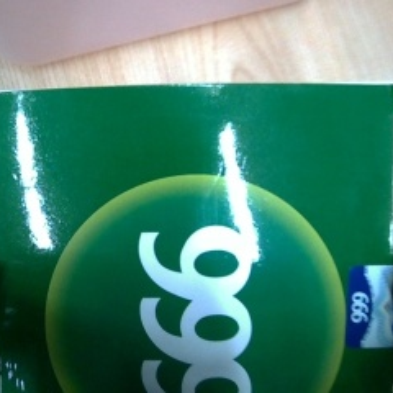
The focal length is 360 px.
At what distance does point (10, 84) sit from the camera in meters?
0.133

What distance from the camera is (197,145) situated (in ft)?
0.221

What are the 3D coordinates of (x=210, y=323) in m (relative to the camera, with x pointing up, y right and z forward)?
(-0.025, 0.002, 0.071)

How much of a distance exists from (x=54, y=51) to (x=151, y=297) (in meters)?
0.104

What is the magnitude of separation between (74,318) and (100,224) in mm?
19

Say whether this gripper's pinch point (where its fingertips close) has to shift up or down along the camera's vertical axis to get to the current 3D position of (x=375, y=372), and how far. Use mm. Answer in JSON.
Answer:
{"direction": "down", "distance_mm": 29}

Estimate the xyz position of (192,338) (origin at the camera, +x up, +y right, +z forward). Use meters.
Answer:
(-0.028, -0.001, 0.070)

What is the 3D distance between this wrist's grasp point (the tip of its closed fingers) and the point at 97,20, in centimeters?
7.1

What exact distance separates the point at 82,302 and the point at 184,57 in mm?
112

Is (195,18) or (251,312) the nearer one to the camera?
(251,312)

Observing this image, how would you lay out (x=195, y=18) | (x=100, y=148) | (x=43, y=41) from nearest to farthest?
(x=100, y=148) → (x=43, y=41) → (x=195, y=18)

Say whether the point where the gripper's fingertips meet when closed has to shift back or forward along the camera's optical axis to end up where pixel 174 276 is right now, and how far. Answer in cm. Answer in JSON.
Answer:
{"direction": "back", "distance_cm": 4.4}

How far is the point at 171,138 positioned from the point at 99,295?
0.109ft

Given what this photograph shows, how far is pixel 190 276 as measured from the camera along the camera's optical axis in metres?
0.069

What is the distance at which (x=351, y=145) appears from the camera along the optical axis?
7.2cm

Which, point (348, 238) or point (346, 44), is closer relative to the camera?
point (348, 238)

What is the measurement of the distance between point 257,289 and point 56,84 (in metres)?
0.114

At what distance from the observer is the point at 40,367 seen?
0.222ft

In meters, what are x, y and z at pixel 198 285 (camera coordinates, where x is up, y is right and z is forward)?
(-0.017, 0.000, 0.070)

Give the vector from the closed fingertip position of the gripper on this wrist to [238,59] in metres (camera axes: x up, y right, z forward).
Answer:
(0.063, 0.024, 0.038)

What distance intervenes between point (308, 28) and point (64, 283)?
143 millimetres

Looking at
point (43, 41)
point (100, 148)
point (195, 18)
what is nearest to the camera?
point (100, 148)

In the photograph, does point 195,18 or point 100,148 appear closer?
point 100,148

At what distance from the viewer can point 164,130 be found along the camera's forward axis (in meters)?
0.066

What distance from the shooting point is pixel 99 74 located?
141mm

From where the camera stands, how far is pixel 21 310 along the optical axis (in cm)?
6.7

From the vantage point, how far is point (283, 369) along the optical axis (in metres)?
0.074
